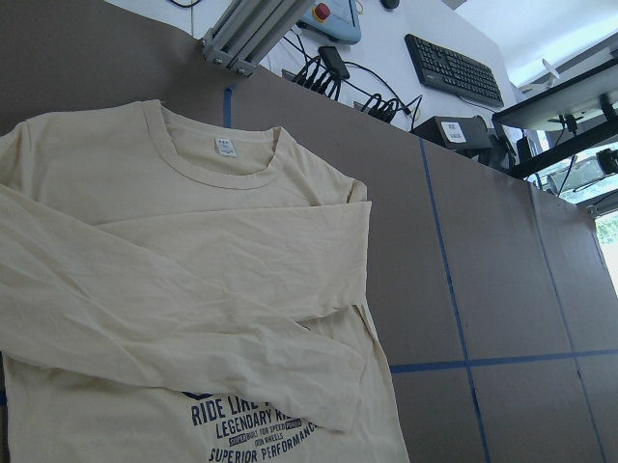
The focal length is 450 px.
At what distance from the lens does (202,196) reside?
0.478 metres

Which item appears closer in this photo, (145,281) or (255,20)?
(145,281)

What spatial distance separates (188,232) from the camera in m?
0.452

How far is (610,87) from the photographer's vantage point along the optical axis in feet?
3.285

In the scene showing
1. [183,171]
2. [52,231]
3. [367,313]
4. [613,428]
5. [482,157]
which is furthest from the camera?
[482,157]

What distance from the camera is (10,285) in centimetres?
33.6

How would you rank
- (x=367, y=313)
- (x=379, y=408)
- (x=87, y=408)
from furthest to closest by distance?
1. (x=367, y=313)
2. (x=379, y=408)
3. (x=87, y=408)

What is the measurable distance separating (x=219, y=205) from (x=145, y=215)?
84 mm

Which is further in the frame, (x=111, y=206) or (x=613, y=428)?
(x=613, y=428)

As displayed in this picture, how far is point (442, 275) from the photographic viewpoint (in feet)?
2.366

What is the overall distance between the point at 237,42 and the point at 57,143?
0.234m

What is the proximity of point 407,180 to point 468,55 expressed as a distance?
0.914 metres

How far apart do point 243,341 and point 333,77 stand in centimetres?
55.1

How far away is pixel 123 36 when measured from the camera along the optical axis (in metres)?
0.482

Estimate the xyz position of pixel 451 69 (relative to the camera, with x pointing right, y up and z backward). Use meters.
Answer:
(0.402, 0.466, -1.272)

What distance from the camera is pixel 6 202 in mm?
353

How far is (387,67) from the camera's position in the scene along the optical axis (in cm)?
106.7

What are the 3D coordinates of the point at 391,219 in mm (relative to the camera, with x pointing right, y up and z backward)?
(125, 23, -685)

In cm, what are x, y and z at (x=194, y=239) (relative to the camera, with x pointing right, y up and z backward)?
(-11.6, -0.6, -45.4)

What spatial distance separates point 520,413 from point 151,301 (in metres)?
0.631

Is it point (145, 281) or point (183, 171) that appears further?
point (183, 171)

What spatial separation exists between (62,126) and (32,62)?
6.8 cm

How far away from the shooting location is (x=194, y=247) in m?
0.451
